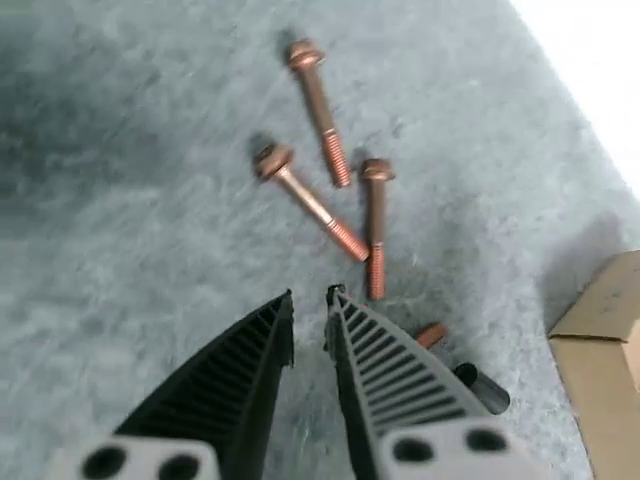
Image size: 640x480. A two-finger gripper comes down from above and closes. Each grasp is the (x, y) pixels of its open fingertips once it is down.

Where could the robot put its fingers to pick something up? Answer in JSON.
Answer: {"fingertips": [[293, 110], [335, 104]]}

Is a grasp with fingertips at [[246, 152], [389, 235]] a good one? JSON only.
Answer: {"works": true}

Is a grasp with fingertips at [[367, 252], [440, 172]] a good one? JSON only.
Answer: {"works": false, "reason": "slips"}

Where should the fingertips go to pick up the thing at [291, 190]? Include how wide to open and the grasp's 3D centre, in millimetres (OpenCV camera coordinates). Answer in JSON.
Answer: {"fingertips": [[312, 245], [381, 149]], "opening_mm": 76, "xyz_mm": [15, -24, 234]}

